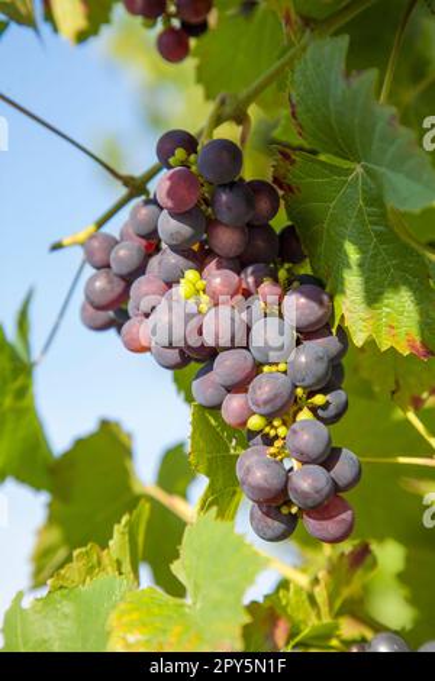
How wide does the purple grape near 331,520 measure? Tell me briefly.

roughly 17 mm

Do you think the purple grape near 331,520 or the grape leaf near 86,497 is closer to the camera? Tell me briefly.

The purple grape, it seems.

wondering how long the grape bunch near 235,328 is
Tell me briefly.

close to 154 mm

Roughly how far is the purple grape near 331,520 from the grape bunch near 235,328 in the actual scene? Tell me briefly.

Roughly 75 mm.

